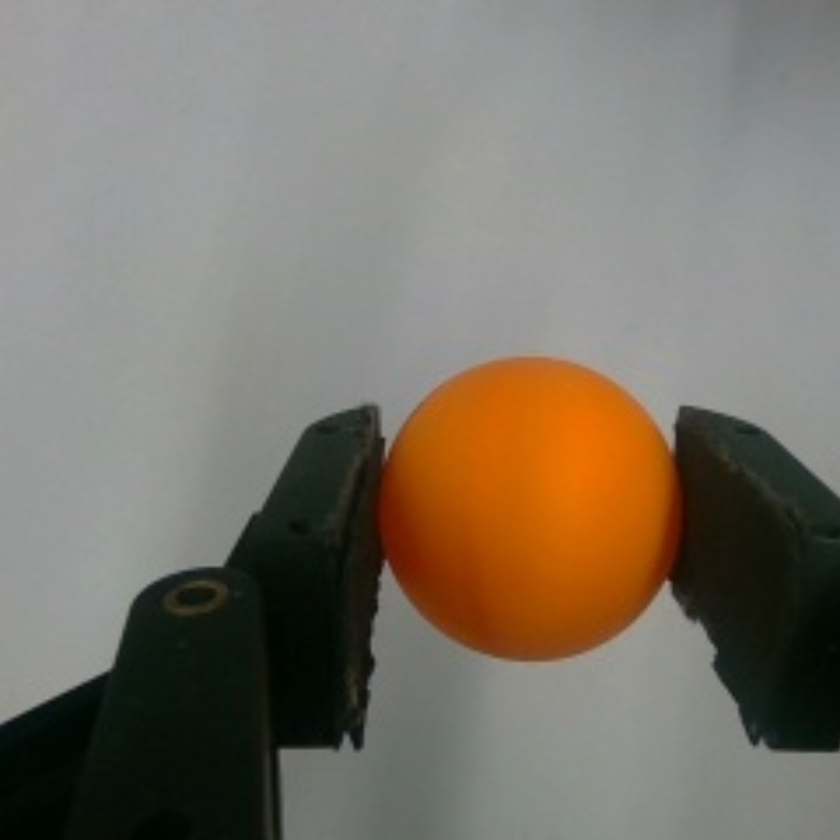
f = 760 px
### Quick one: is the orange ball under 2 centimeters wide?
nope

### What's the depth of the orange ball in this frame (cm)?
Its depth is about 7.8 centimeters.

